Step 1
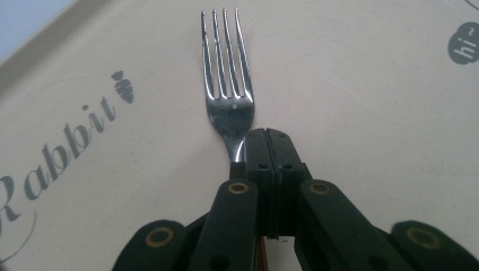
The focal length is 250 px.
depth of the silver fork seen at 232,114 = 12 cm
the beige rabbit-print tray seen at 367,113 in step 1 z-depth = 13 cm
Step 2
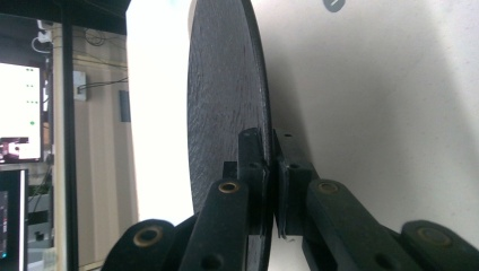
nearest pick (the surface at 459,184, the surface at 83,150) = the surface at 459,184
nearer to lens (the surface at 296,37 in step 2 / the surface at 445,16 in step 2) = the surface at 445,16 in step 2
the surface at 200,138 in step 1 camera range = 12 cm
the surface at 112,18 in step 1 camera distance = 14 cm
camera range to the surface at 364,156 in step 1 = 12 cm
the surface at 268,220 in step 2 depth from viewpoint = 8 cm
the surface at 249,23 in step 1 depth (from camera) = 14 cm
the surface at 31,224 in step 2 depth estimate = 152 cm
